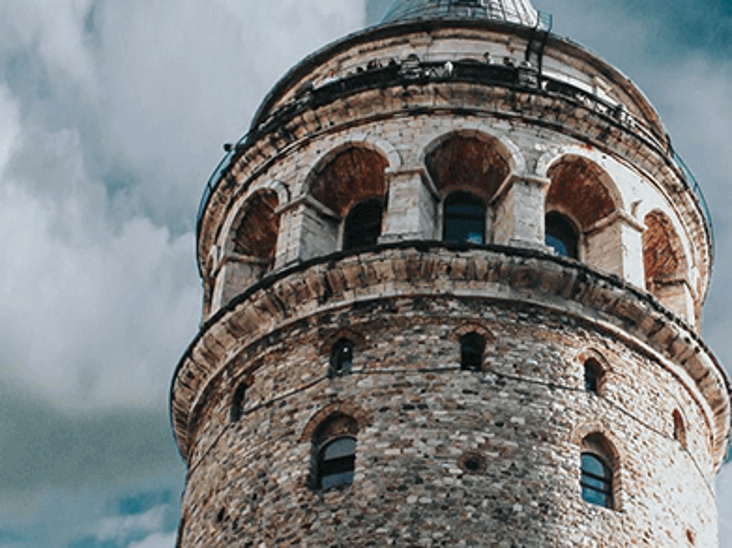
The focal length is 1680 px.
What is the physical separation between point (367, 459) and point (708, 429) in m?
9.54

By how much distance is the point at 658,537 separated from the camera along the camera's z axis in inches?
1285

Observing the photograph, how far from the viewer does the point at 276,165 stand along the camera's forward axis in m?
39.1

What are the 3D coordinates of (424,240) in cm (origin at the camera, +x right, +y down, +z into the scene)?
(122, -69, 3447)

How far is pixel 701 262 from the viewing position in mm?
39982

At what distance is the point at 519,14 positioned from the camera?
43673 mm

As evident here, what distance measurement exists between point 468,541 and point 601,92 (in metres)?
13.9

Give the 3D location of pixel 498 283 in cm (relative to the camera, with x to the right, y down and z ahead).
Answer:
(274, 19, 3434)

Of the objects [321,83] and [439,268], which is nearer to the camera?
[439,268]

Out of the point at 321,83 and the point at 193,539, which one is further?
the point at 321,83

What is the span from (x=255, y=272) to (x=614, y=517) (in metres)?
11.5

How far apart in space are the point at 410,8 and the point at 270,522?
16693 millimetres

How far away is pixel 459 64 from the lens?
37807mm

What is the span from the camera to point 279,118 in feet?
128

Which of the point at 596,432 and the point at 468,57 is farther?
the point at 468,57

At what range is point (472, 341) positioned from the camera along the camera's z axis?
33719 mm

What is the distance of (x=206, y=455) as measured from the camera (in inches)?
1402

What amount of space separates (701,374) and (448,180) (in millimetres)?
7147

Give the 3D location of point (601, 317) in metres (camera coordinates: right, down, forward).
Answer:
(4.97, 0.90, 34.97)

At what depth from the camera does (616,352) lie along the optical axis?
34.9 m

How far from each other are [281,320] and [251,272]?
4265 millimetres
